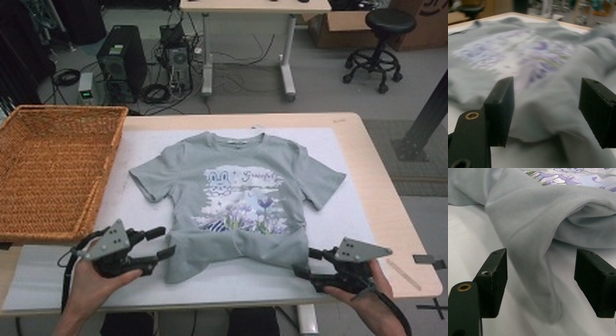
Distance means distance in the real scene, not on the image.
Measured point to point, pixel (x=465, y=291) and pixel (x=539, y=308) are 51mm apart.
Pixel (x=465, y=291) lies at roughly 63mm from the camera.
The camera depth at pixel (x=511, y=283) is 118mm.
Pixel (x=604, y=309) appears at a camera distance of 74mm.
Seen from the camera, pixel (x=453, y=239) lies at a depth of 186mm.
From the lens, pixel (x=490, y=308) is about 69mm away.
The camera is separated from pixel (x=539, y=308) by 97mm.
